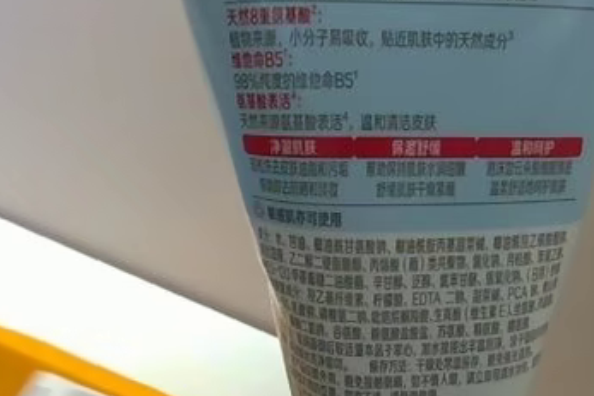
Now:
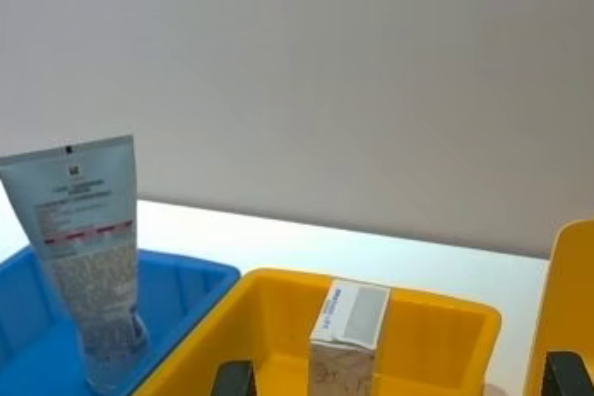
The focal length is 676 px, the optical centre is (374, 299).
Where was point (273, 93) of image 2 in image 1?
[47, 85]
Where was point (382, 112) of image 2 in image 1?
[171, 151]
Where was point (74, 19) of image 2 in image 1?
out of view
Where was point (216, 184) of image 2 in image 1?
out of view
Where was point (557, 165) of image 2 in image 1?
hidden
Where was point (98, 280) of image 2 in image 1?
out of view
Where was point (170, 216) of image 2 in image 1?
out of view
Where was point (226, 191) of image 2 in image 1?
out of view
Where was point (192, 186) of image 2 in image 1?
out of view
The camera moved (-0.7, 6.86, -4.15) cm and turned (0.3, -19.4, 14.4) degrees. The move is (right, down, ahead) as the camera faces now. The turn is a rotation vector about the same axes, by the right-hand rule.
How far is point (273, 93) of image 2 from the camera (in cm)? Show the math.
Match in image 1: (47, 85)
Lens distortion: small
Without the rotation = (47, 85) rotated by (-0.3, 19.4, -14.4) degrees = (260, 163)
Disparity in y = 163 - 93 = 70 px
Pixels from centre = 163 - 299 = -136 px
Depth = (focal length · move down - pixels from centre · move ahead) / disparity = (676 · 6.86 - (-136) · (-4.15)) / 70 = (4637.36 - 564.4) / 70 = 4072.96 / 70 = 58.2 cm
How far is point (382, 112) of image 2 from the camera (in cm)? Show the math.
Match in image 1: (171, 151)
Lens distortion: small
Without the rotation = (171, 151) rotated by (-0.3, 19.4, -14.4) degrees = (375, 186)
Disparity in y = 186 - 112 = 74 px
Pixels from centre = 186 - 299 = -113 px
Depth = (focal length · move down - pixels from centre · move ahead) / disparity = (676 · 6.86 - (-113) · (-4.15)) / 74 = (4637.36 - 468.95) / 74 = 4168.41 / 74 = 56.3 cm
